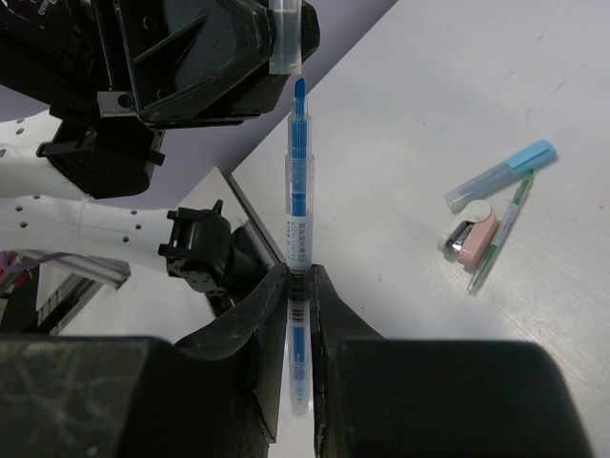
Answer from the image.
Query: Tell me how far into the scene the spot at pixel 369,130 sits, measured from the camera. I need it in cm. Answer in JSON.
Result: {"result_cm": 55.4}
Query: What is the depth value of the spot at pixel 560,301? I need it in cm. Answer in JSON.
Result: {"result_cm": 32.2}
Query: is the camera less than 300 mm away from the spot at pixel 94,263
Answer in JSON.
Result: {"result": false}
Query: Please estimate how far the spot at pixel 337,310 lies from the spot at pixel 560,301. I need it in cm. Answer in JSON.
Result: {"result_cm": 31.2}
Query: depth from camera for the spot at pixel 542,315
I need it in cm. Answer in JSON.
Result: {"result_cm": 32.5}
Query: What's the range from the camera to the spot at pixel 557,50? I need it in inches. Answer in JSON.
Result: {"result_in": 17.3}
